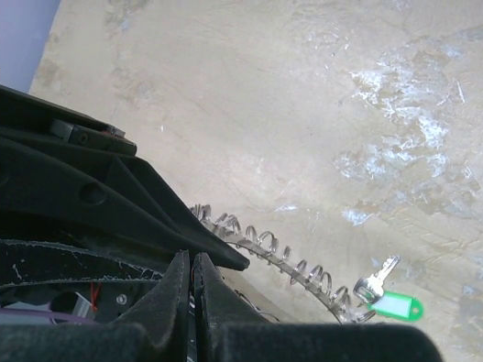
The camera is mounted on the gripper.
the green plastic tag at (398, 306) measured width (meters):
0.022
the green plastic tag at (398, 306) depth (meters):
0.332
